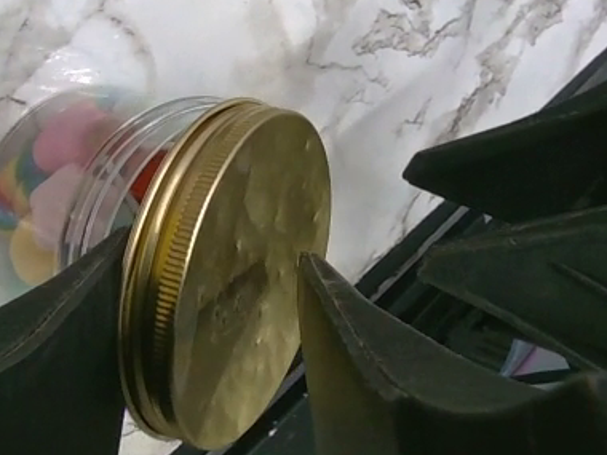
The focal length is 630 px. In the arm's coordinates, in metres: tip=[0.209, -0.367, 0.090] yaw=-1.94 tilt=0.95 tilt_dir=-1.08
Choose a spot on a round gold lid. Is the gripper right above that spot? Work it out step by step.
Round gold lid: pixel (235, 206)
Where the gripper would land: (207, 270)
Gap right in the image ≈ 0.002 m
Gap up in the image ≈ 0.016 m
Image right, in the arm's axes = (cos(yaw), sin(yaw)) = (cos(-1.94), sin(-1.94)) = (-0.361, -0.933)
Image up, in the arm's axes = (-sin(yaw), cos(yaw)) = (0.933, -0.361)
Move = gap right × image right + gap up × image up = 0.002 × (-0.361, -0.933) + 0.016 × (0.933, -0.361) = (0.014, -0.008) m
Goal = tip + move = (0.209, -0.367) + (0.014, -0.008) = (0.223, -0.375) m
Distance to move = √(0.014² + (-0.008)²) = 0.016 m
Lined up (within 0.02 m)? 0.016 < 0.02, so yes
